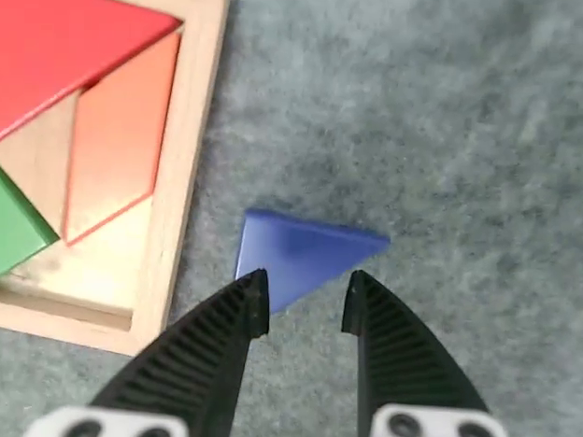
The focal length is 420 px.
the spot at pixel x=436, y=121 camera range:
5.2 inches
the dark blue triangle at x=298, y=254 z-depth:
5.4 inches
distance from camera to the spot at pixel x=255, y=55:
5.0 inches
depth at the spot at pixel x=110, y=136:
5.0 inches
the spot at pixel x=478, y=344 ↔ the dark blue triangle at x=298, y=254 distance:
3.0 inches
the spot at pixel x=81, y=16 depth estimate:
4.7 inches
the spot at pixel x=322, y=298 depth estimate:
5.9 inches
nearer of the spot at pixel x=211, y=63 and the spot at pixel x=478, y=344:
The spot at pixel x=211, y=63
